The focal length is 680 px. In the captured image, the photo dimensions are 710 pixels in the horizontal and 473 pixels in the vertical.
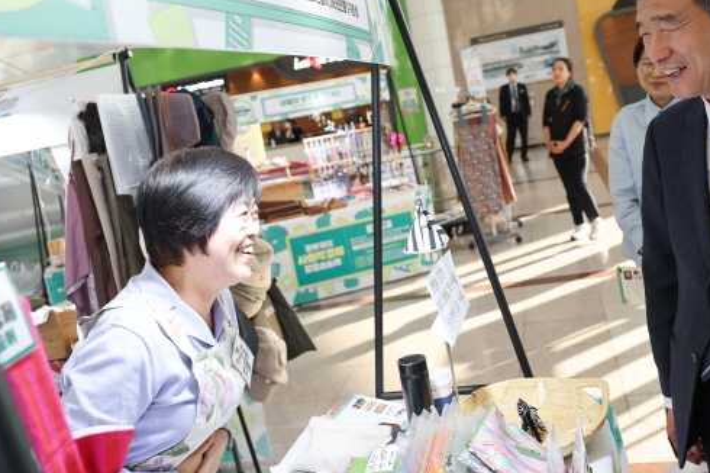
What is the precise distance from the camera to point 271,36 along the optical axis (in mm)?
1394

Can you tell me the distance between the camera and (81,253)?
296cm

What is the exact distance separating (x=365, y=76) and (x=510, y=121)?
4896 mm

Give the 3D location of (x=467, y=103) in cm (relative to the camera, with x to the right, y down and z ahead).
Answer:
(122, -144, 724)

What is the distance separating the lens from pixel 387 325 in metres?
5.34

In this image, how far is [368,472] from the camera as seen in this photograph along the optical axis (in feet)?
4.64

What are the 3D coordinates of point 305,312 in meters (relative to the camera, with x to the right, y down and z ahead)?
(-0.45, 0.70, 6.30)

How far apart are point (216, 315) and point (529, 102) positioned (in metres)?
12.9

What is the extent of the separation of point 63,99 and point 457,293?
3575mm

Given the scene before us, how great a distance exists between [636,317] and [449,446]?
364 cm

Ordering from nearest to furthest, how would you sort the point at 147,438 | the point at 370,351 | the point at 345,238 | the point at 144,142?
the point at 147,438, the point at 144,142, the point at 370,351, the point at 345,238

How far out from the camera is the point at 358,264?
263 inches

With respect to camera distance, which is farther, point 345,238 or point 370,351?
point 345,238

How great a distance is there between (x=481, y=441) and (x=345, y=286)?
542cm

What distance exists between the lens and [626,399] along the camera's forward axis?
11.2 feet

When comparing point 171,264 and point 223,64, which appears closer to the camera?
point 171,264

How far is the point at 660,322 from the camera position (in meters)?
1.74

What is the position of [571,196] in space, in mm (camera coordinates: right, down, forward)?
(2173, -399, 6659)

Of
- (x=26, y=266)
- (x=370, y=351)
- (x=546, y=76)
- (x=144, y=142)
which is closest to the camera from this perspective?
(x=144, y=142)

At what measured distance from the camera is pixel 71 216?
116 inches

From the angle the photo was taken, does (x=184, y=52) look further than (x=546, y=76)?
No

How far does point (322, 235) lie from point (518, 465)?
5.37m

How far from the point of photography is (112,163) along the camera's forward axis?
9.13 feet
